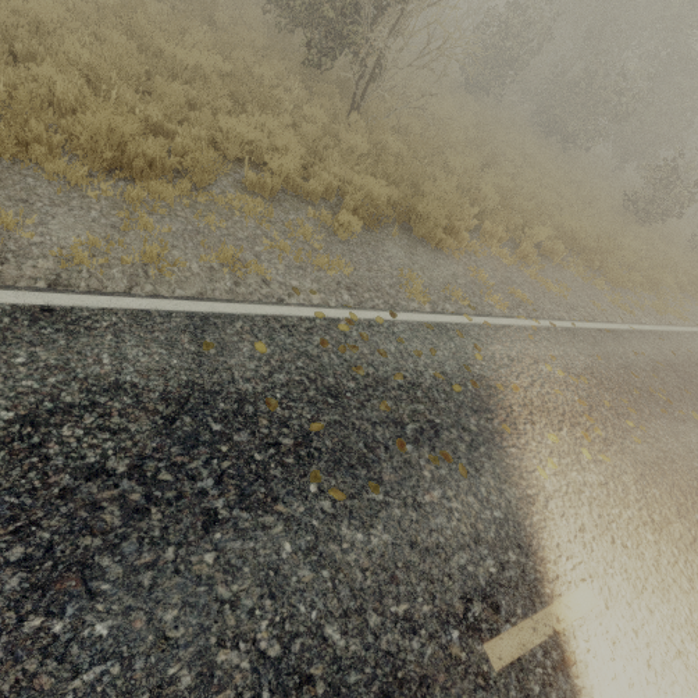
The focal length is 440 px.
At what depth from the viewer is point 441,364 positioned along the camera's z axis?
5652 millimetres

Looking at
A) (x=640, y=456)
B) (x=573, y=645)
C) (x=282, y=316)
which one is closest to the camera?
(x=573, y=645)

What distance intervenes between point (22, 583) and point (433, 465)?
3.27 m

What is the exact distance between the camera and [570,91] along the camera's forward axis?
24.0 meters

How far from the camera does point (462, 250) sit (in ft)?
29.4

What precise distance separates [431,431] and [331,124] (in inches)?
335

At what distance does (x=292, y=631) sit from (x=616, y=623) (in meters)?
3.09

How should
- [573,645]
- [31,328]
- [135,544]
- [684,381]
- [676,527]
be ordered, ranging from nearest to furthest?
[135,544], [31,328], [573,645], [676,527], [684,381]

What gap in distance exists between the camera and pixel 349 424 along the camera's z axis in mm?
4195

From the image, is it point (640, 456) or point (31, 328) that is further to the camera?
point (640, 456)

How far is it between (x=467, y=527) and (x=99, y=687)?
2.95m

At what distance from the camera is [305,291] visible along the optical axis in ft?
18.6

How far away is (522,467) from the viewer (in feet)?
16.2

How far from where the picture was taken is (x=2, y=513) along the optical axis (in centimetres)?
244

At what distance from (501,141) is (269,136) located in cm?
1412

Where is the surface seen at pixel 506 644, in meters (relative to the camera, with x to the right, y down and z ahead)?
(1.18, 2.22, 3.39)

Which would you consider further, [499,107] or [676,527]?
[499,107]

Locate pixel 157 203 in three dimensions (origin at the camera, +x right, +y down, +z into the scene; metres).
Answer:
(-2.33, -1.77, 5.31)

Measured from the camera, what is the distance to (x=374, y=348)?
5.27 meters

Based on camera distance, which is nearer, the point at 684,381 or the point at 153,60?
the point at 153,60

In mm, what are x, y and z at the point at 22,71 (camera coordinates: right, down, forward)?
(-4491, -3813, 5922)

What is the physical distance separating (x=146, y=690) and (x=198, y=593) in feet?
1.69

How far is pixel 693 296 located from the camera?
16125 millimetres
